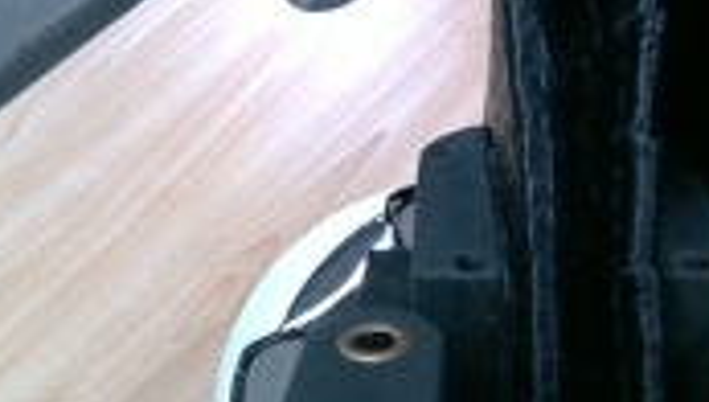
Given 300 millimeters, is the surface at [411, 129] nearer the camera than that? Nope
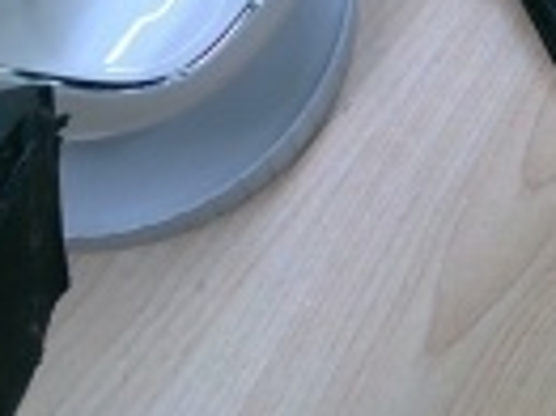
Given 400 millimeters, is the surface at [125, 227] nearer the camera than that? Yep
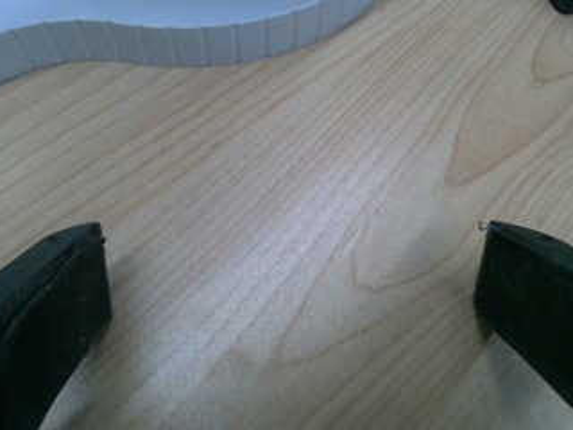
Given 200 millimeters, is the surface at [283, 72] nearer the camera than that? Yep
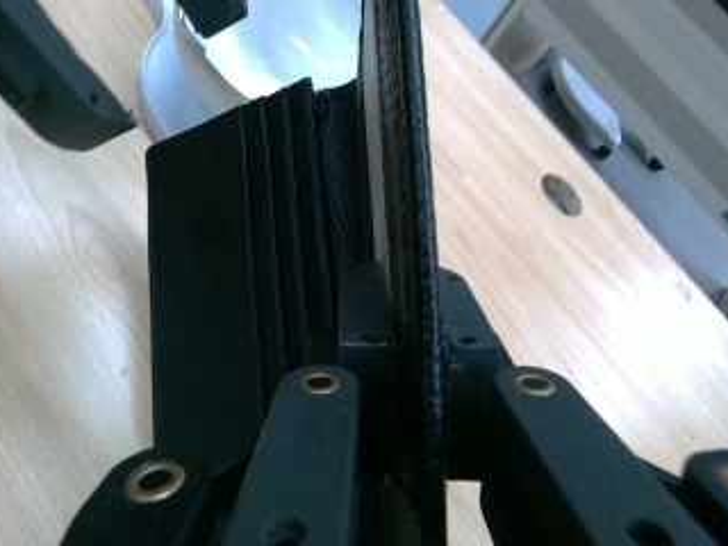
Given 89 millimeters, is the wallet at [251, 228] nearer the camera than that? Nope
